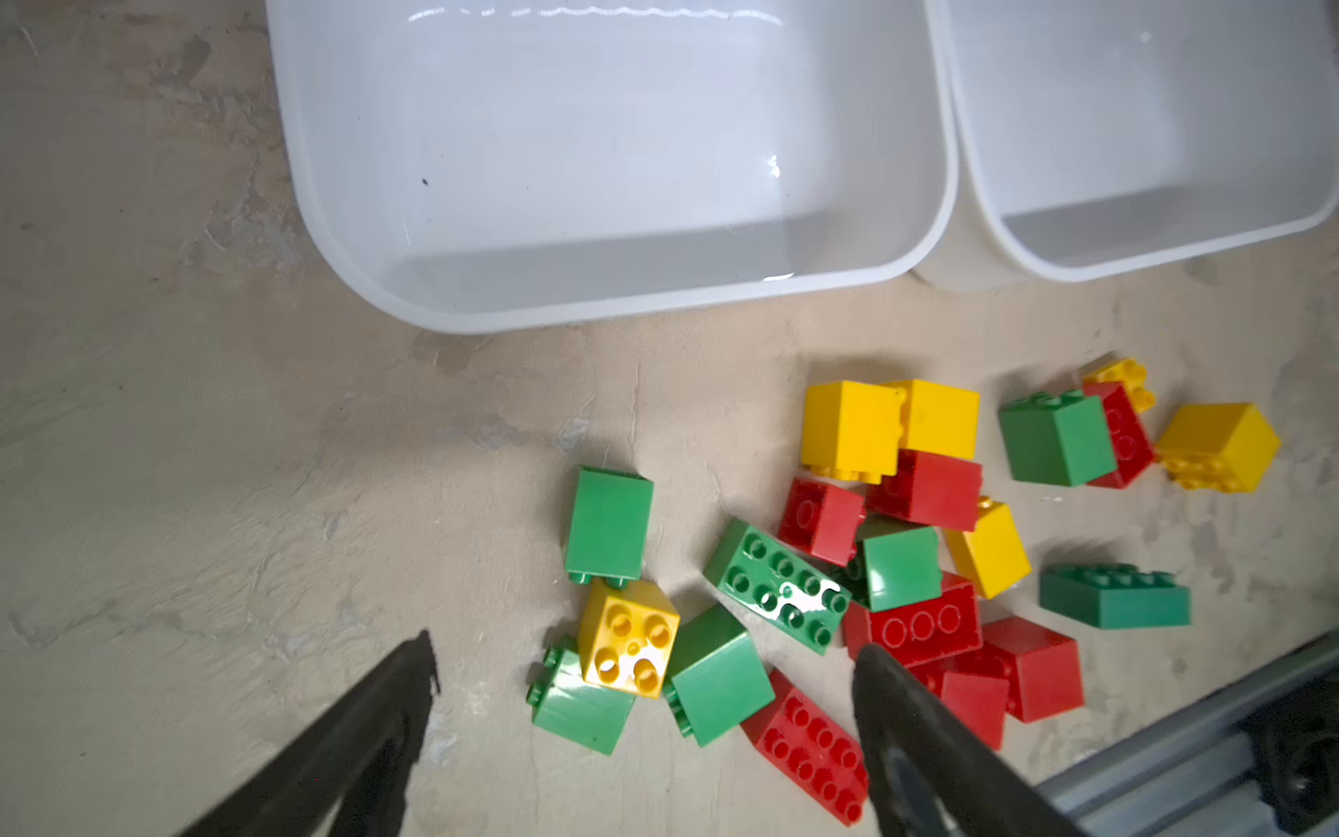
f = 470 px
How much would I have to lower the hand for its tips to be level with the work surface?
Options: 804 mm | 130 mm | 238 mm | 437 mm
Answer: 130 mm
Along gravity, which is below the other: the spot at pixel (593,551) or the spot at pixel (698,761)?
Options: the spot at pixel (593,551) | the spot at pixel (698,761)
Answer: the spot at pixel (698,761)
